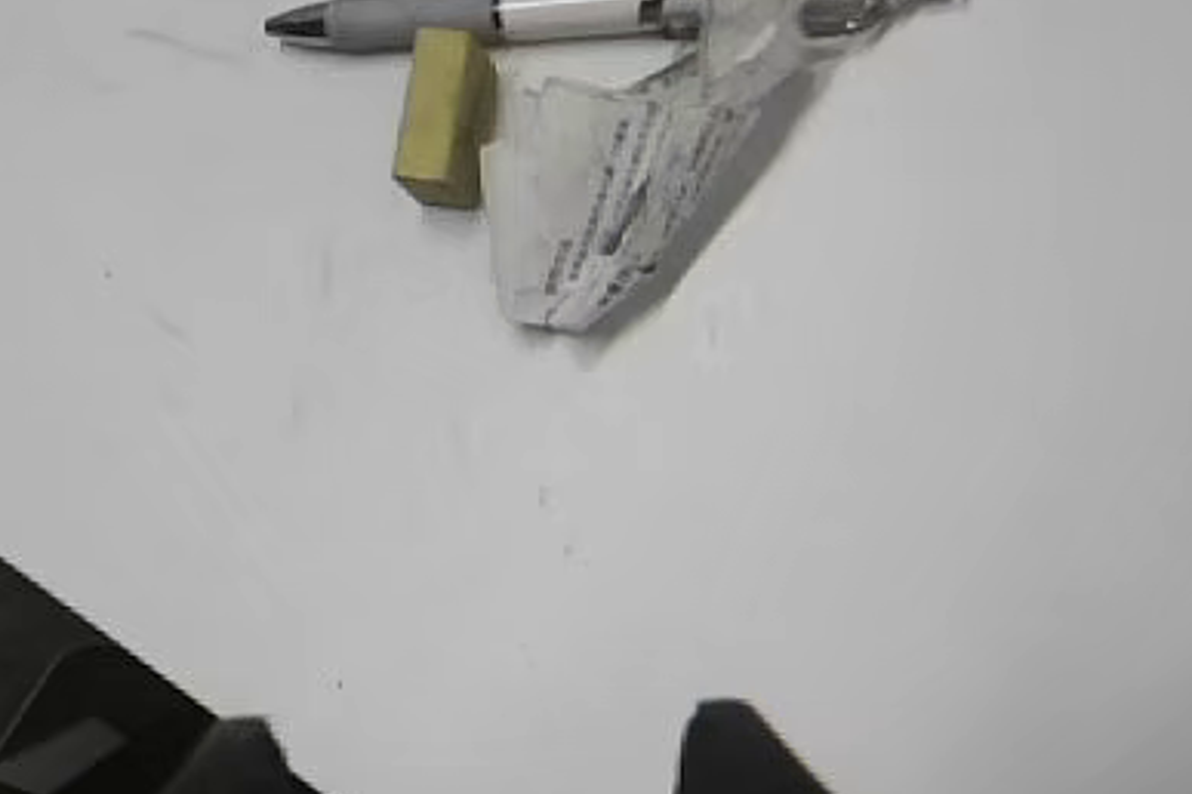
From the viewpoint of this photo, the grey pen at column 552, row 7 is 12.3 in away.
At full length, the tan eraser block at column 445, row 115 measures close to 1.3 in.
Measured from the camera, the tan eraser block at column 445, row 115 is 11.7 in away.
